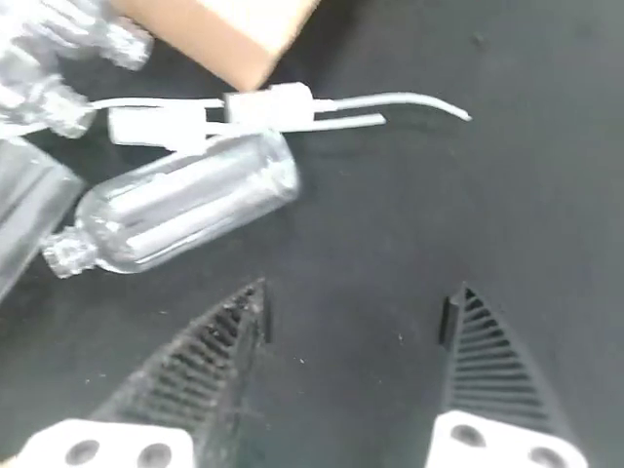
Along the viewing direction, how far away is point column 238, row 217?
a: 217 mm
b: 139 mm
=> a
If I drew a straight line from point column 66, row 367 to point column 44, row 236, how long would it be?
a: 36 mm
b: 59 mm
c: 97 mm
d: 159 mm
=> b
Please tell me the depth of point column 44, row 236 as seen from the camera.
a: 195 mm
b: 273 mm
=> a
